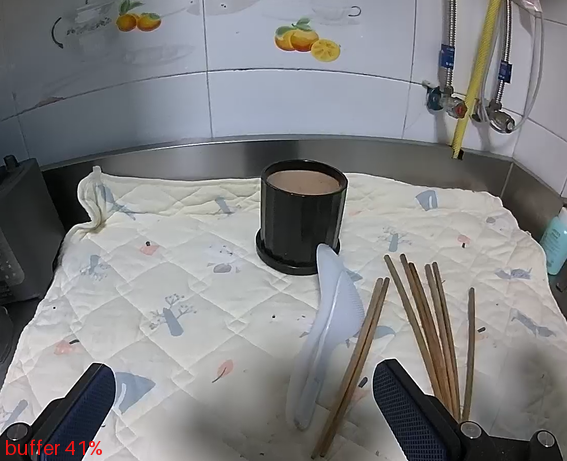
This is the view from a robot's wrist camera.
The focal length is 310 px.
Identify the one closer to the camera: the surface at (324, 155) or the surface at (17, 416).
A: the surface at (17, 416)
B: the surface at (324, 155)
A
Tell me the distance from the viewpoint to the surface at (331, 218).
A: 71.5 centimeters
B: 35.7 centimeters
B
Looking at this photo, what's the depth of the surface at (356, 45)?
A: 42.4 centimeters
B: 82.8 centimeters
A
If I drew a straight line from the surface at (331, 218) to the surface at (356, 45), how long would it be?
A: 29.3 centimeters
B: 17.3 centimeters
A
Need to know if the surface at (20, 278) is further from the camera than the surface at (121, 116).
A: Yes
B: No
B
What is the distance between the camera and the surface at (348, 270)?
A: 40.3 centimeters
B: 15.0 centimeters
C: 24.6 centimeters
A
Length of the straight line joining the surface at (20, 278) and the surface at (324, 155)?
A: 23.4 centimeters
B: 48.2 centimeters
B
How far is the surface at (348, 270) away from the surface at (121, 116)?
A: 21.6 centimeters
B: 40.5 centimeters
B
